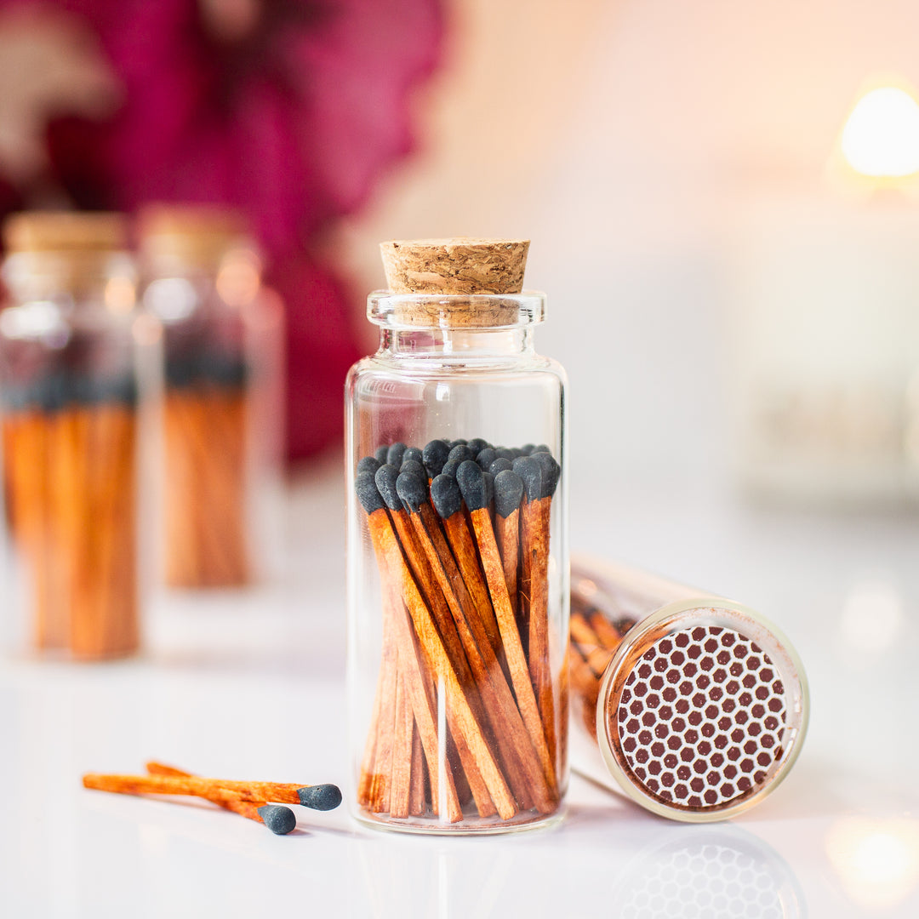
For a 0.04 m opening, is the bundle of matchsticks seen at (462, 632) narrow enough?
Yes.
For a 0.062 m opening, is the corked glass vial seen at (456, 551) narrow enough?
Yes.
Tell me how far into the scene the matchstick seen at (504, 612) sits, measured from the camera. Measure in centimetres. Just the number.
26.1
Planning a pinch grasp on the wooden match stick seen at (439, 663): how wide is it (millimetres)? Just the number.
3
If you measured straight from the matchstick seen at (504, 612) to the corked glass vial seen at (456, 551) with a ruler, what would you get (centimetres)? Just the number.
1.1
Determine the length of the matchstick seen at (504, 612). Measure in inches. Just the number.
1.9
